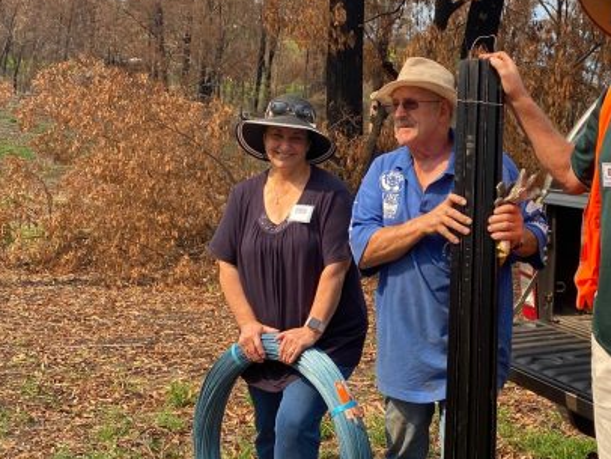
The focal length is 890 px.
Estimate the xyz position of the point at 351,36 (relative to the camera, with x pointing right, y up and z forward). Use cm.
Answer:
(53, 221, 1010)

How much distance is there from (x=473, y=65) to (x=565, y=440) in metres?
3.01

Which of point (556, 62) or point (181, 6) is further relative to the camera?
point (181, 6)

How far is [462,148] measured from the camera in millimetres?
2643

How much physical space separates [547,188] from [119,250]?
6.27 meters

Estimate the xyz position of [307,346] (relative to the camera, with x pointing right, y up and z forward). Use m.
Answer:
(0.01, -0.45, 3.45)

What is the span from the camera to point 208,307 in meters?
8.66

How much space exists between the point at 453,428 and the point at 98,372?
13.3ft

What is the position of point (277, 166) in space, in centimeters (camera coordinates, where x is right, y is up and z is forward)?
(-11, 25, 356)

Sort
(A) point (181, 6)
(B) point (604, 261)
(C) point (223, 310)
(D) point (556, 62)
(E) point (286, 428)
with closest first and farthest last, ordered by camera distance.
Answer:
(B) point (604, 261)
(E) point (286, 428)
(C) point (223, 310)
(D) point (556, 62)
(A) point (181, 6)

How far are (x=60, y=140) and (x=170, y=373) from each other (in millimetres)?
4634

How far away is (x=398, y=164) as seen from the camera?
127 inches

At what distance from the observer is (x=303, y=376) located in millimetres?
3448

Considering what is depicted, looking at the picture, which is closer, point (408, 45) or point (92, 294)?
point (92, 294)

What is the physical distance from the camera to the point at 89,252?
10206mm

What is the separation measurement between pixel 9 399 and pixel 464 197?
3.90m

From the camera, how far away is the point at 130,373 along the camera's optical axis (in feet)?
20.6

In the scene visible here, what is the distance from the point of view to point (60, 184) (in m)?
10.2

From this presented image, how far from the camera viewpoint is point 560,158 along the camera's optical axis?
9.32 feet

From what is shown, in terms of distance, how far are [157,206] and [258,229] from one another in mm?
6483

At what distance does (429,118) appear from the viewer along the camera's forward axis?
312 cm

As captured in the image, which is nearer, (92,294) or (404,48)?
(92,294)

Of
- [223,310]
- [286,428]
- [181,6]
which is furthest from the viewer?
[181,6]
